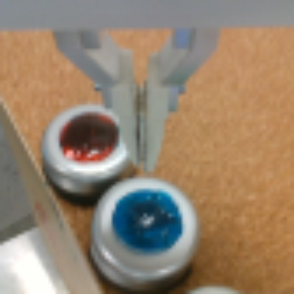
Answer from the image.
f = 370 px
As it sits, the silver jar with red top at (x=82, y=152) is 4.4 centimetres tall.
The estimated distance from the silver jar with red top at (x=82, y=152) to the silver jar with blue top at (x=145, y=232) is 7.3 centimetres.
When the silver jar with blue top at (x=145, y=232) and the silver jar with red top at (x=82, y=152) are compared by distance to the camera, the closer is the silver jar with blue top.
